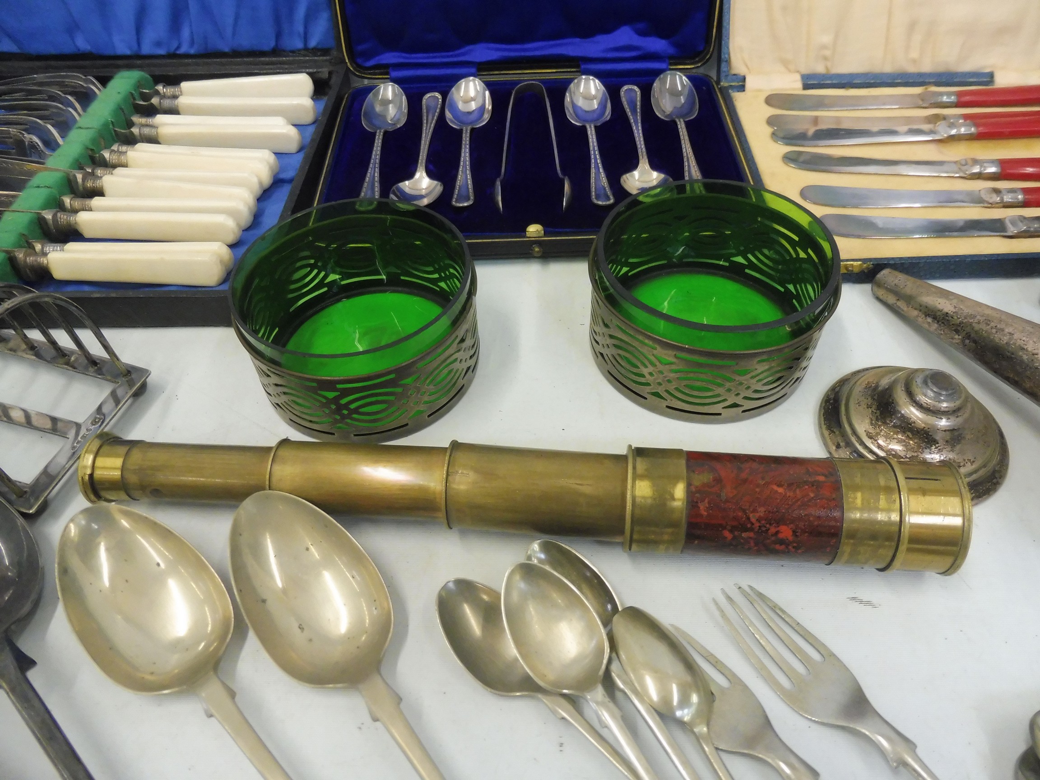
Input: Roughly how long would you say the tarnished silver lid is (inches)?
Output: Approximately 3.0 inches.
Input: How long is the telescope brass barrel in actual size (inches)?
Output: Approximately 12.7 inches.
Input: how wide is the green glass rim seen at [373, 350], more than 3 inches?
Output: Yes.
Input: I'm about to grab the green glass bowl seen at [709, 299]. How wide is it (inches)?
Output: Approximately 4.3 inches.
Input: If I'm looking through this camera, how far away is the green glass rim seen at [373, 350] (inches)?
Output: Approximately 12.1 inches.
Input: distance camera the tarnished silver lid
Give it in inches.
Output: Approximately 12.3 inches.
